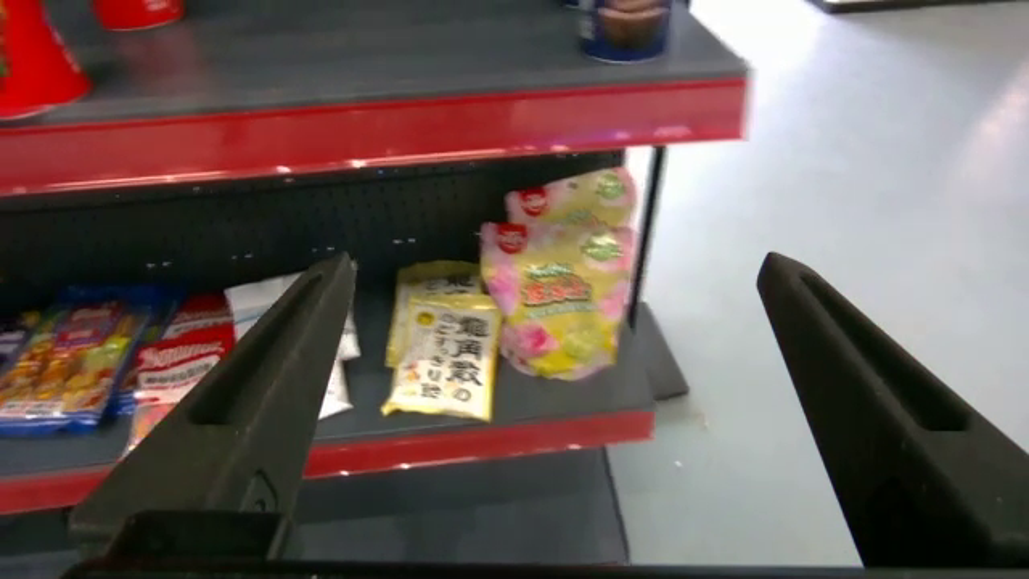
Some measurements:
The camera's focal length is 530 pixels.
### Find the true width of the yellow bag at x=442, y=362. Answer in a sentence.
The real width of the yellow bag at x=442, y=362 is roughly 0.119 m.

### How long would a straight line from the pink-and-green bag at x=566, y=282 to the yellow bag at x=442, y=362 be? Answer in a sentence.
The pink-and-green bag at x=566, y=282 and the yellow bag at x=442, y=362 are 0.197 m apart.

